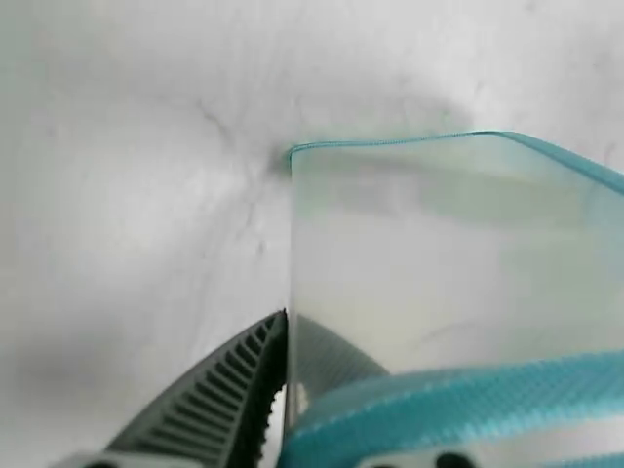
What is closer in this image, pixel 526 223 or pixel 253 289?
pixel 526 223

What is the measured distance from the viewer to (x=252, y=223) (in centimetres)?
26.0

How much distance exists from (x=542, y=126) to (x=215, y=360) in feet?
0.817

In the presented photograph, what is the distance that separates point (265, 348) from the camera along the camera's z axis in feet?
0.297

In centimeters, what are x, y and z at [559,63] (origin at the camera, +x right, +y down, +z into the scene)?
(14.3, -9.9, 25.5)

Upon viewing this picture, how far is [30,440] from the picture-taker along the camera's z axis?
0.272m

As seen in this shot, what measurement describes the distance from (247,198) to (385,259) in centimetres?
10.1

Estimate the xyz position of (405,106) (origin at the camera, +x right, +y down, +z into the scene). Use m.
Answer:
(0.054, -0.074, 0.256)

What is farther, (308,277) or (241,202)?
(241,202)

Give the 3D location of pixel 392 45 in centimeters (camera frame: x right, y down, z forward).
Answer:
(4.6, -10.8, 25.3)

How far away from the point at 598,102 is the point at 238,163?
213 mm

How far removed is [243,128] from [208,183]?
0.125 ft

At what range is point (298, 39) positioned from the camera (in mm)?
251

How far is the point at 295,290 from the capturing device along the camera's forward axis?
0.639ft

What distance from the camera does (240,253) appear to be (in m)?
0.262

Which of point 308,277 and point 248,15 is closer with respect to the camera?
point 308,277

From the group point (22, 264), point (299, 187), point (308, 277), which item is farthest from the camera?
point (22, 264)

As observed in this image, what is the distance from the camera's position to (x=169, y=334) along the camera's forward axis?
26.6cm

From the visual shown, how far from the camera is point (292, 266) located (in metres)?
0.206

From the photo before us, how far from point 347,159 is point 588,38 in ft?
0.550

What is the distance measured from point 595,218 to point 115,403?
0.913 ft

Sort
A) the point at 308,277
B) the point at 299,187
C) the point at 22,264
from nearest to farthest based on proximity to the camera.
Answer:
1. the point at 308,277
2. the point at 299,187
3. the point at 22,264

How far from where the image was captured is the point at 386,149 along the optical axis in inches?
8.75
